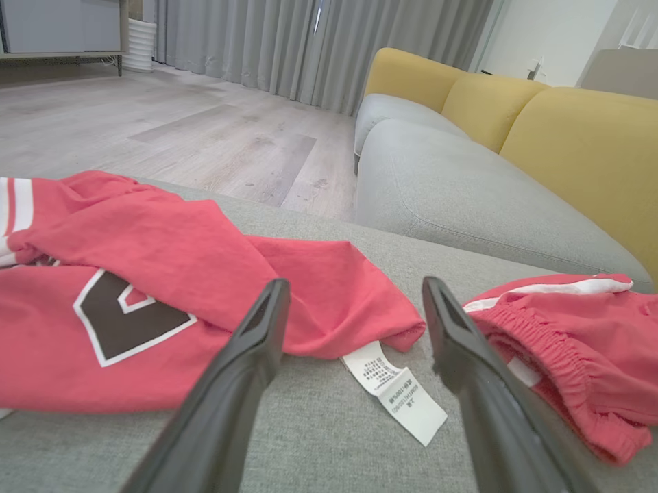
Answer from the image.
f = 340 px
[request] Looking at this photo, what's the depth of the yellow sofa located at <635, 179> (millimeters)? A rough figure will do. Digits only.
[reply] 761
[request] camera to pixel <494, 322> distance pls
Use millimeters. A rough figure will do. Digits only.
[reply] 192
[request] What distance is pixel <102, 199> from the camera at (millimeters)? A rough figure will do. Digits only.
[reply] 236
[request] does the camera sit more than 6000 millimeters from pixel <192, 46>
[reply] no
[request] What's the depth of pixel <123, 243> in this frame (millimeters)? A rough figure will do. Digits only.
[reply] 174
[request] please estimate depth for pixel <101, 258>
Use millimeters. A rough figure will do. Digits only.
[reply] 167
[request] Depth estimate for pixel <273, 163>, please. Use millimeters. A rough figure will do. Digits only.
[reply] 1637
[request] If I drew a straight line from pixel <273, 163> to the yellow sofa located at <635, 179>, how long would it be (millimeters)? A rough figure will do. Digits only.
[reply] 1362
